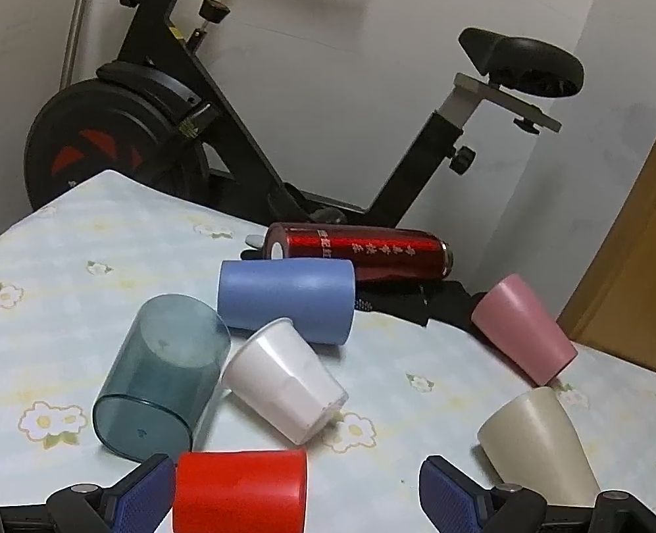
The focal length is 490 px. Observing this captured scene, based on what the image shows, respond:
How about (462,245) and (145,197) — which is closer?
(145,197)

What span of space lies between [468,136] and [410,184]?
12.36 inches

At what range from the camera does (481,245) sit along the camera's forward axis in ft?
3.94

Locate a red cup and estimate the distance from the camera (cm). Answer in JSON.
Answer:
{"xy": [241, 504], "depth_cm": 21.3}

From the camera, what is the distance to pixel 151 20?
2.611 ft

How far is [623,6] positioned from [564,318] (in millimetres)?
624

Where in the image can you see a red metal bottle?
(357, 251)

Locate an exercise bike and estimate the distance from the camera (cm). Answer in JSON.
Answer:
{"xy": [199, 120], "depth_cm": 86.3}

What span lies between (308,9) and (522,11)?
0.47 meters

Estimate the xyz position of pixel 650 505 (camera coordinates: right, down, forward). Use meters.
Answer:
(0.308, 0.208, 0.349)

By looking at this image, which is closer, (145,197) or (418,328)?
(418,328)

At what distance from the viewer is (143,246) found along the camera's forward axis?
1.521 ft

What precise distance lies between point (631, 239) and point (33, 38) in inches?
47.16

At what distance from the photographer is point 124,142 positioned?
0.90 m

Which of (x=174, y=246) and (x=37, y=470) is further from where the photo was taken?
(x=174, y=246)

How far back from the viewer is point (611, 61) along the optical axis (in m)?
0.73

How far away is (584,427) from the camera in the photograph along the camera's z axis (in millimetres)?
422

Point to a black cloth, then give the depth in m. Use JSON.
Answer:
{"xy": [410, 310], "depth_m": 0.493}

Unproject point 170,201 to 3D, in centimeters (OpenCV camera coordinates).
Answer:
(-18.5, -8.1, 56.4)

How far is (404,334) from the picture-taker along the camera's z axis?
46.4cm

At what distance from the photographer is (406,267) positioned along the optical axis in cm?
48.9
